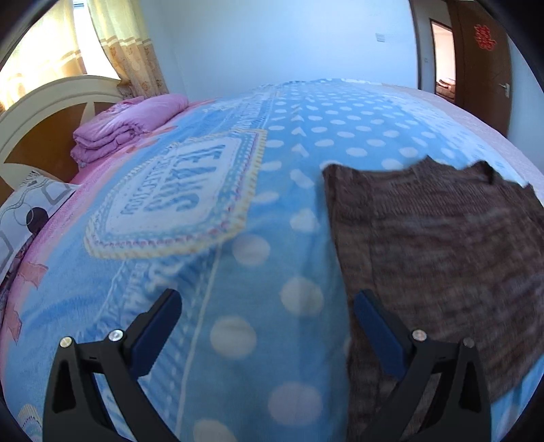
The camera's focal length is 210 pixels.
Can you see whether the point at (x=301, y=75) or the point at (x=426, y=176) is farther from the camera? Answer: point at (x=301, y=75)
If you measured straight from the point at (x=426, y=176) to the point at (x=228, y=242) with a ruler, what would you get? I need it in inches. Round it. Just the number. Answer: 9
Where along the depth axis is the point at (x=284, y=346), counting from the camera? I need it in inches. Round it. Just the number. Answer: 4
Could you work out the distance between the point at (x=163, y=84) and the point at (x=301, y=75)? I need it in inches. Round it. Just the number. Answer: 50
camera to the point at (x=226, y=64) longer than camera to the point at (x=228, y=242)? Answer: yes
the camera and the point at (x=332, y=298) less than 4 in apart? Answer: no
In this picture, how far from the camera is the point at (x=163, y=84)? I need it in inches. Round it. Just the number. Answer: 48
